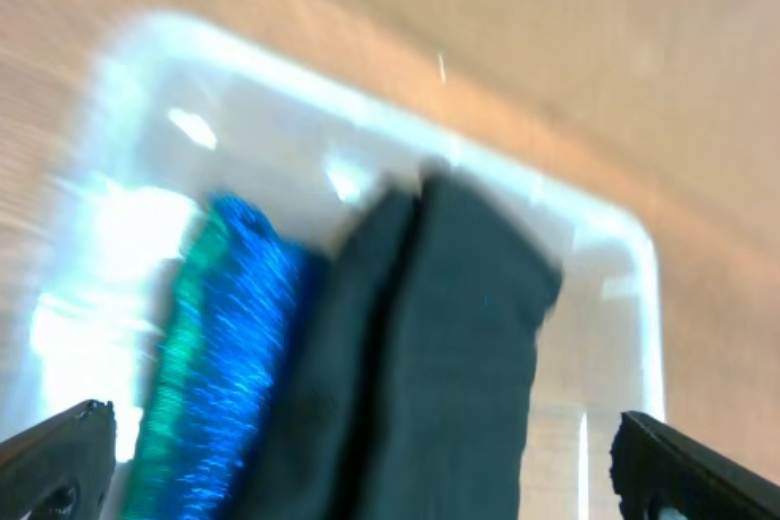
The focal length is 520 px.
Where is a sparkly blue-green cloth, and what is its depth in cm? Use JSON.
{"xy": [249, 273], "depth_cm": 27.1}
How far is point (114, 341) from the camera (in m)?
0.274
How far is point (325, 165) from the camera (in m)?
0.364
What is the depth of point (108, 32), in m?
0.318
